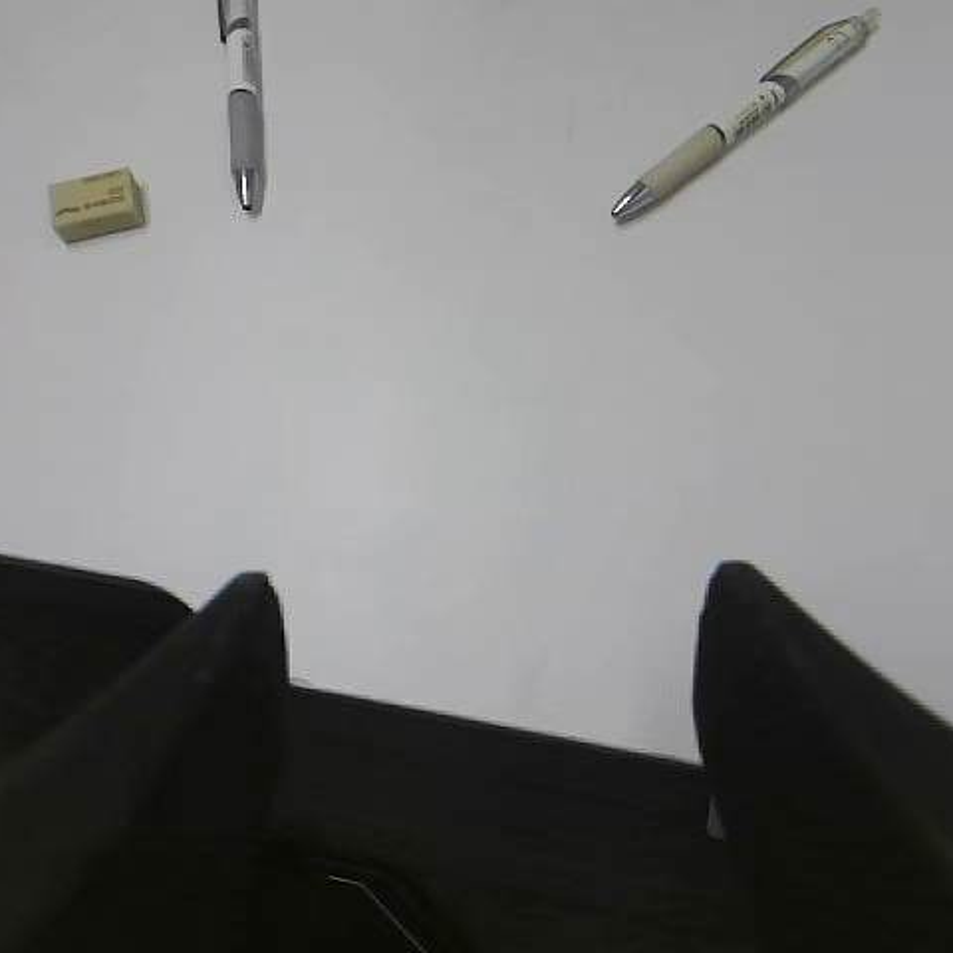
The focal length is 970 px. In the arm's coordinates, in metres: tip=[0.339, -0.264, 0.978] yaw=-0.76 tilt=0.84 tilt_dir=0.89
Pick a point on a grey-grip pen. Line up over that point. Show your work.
Grey-grip pen: at (239, 96)
Going straight down, the gripper lands at: (559, 833)
Error right in the image: about -0.115 m
Error up in the image: about 0.262 m
Image right, in the arm's axes = (cos(yaw), sin(yaw)) = (cos(-0.76), sin(-0.76)) = (0.725, -0.689)
Image up, in the arm's axes = (-sin(yaw), cos(yaw)) = (0.689, 0.725)
Move = error right * image right + error up * image up = -0.115 * (0.725, -0.689) + 0.262 * (0.689, 0.725) = (0.097, 0.269) m
Goal = tip + move = (0.339, -0.264) + (0.097, 0.269) = (0.436, 0.005) m
Length of the move = sqrt(0.097^2 + 0.269^2) = 0.286 m
Already lined up (within 0.02 m)? 0.286 >= 0.02, so no
